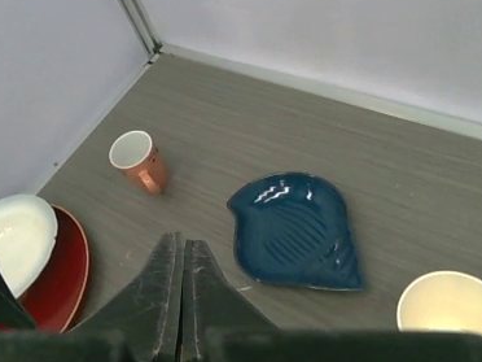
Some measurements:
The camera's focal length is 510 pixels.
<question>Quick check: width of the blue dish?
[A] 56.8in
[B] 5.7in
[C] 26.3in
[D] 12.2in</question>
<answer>B</answer>
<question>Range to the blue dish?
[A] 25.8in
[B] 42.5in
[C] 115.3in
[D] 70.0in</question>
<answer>A</answer>
